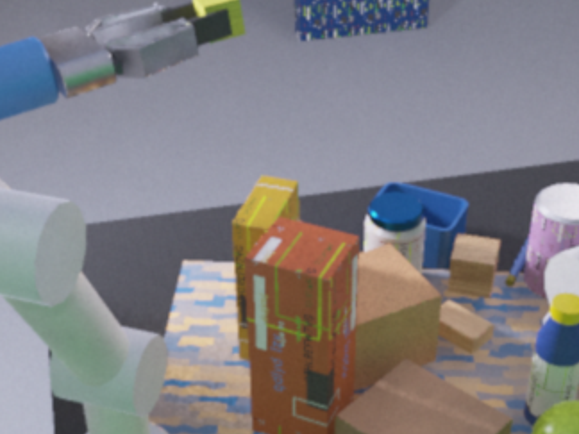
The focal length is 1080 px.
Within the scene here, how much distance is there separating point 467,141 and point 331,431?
1.890m

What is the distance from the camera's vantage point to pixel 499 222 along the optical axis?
1311 mm

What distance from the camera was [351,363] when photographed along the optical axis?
1.003 m

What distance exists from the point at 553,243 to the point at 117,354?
0.513m

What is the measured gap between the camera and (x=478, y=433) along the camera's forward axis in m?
0.962

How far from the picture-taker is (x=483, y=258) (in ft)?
3.840

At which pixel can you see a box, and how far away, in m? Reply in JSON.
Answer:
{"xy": [301, 331], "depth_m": 0.926}

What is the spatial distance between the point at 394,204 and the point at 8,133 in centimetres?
191.5

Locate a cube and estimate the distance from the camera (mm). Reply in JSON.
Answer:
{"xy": [474, 267], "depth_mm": 1169}

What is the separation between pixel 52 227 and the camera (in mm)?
685

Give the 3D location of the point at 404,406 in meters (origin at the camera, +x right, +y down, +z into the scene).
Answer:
(0.107, 0.175, 0.991)

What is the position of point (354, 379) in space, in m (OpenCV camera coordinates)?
(0.064, 0.160, 1.059)

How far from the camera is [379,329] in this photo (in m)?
1.038

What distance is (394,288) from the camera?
106.5 centimetres

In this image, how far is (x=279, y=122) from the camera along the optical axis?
9.483ft
